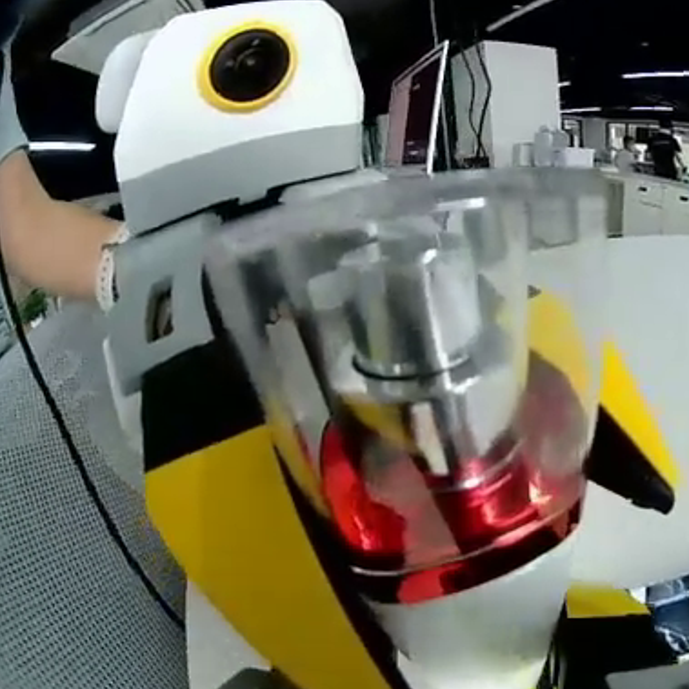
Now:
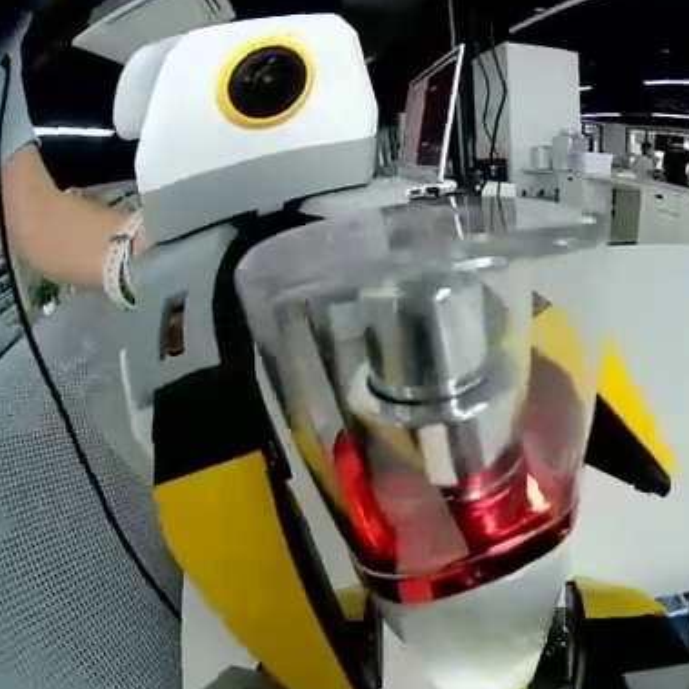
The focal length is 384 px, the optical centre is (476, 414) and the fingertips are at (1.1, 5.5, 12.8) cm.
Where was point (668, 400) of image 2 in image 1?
[666, 390]
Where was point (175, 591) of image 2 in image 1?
[178, 600]
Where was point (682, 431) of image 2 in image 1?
[682, 429]
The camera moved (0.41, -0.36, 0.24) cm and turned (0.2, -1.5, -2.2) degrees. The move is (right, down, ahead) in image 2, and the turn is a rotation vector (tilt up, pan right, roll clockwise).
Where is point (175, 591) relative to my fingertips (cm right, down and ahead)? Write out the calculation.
In image 1: (178, 600)
Lens distortion: too large to triangulate
Depth: about 16.4 cm
Right of the camera: about -18.7 cm
Down from the camera: about 11.1 cm
Offset = (right, down, depth) - fingertips = (-18.7, 11.1, 16.4) - (1.1, 5.5, 12.8) = (-19.8, 5.6, 3.6) cm
Would the fingertips close on that exact spot? no
